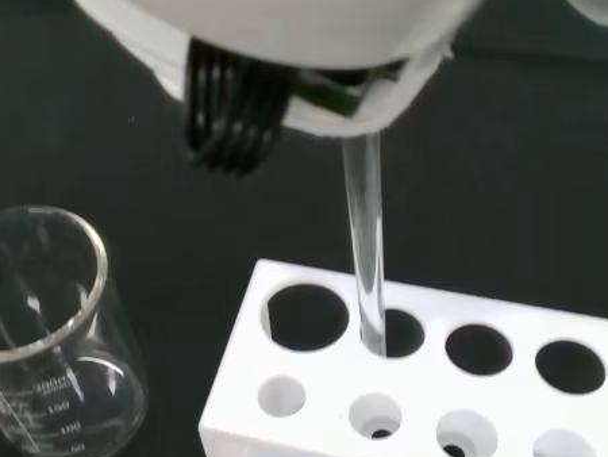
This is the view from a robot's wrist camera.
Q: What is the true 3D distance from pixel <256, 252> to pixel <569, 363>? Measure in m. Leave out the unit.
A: 0.156
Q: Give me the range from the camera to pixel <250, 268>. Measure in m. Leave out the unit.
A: 0.411
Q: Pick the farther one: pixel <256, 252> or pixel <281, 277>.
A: pixel <256, 252>
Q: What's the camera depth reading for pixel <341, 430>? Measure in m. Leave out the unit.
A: 0.257
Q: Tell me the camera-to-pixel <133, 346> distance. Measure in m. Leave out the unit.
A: 0.335
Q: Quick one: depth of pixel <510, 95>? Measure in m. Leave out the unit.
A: 0.488
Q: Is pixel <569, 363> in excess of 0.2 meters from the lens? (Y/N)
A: Y
